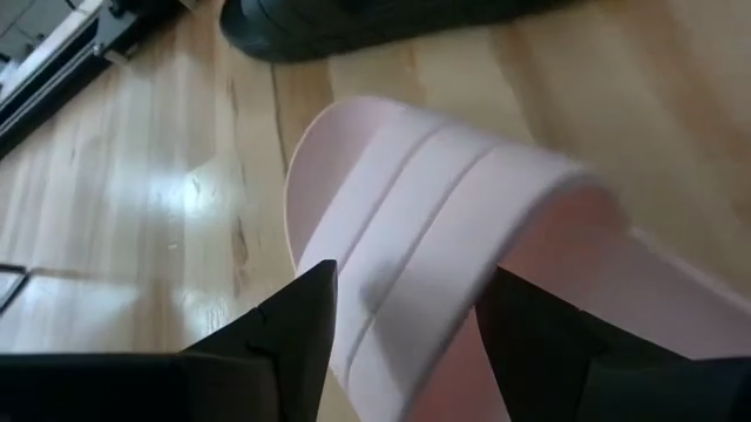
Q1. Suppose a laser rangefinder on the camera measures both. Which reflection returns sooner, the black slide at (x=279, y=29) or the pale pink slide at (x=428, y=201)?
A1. the pale pink slide

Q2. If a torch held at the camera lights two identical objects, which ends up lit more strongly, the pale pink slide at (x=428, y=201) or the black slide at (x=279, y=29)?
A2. the pale pink slide

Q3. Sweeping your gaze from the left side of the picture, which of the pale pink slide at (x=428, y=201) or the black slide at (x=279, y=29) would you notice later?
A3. the pale pink slide

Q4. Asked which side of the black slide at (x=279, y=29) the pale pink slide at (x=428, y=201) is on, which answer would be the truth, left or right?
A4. right

